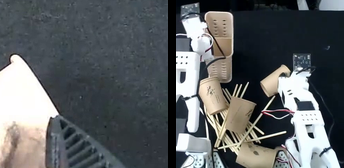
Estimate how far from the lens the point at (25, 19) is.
219 millimeters, roughly.
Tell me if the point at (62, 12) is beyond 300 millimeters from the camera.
nope
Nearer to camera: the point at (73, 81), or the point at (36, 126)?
The point at (36, 126) is the nearer one.
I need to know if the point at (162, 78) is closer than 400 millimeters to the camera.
yep
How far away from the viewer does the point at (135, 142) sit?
Maybe 194 millimeters.
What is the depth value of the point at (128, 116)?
200 millimeters, roughly.
